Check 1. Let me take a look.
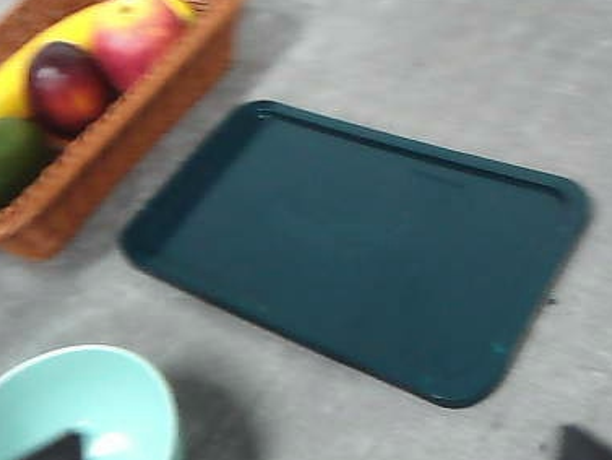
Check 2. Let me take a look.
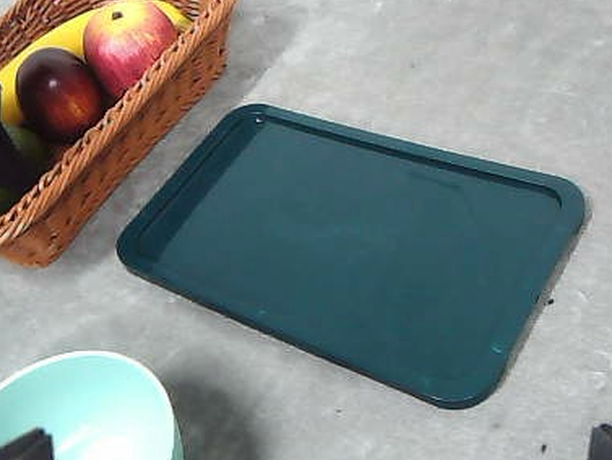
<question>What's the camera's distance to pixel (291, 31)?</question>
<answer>~620 mm.</answer>
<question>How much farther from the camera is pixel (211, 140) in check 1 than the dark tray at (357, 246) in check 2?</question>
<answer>93 mm.</answer>
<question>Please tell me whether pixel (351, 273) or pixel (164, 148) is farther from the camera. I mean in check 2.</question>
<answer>Pixel (164, 148).</answer>
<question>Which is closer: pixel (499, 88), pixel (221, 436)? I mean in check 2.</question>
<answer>Pixel (221, 436).</answer>
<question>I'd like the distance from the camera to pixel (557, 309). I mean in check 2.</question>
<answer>~389 mm.</answer>
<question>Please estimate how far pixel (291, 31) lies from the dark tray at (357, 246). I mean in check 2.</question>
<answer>~250 mm.</answer>
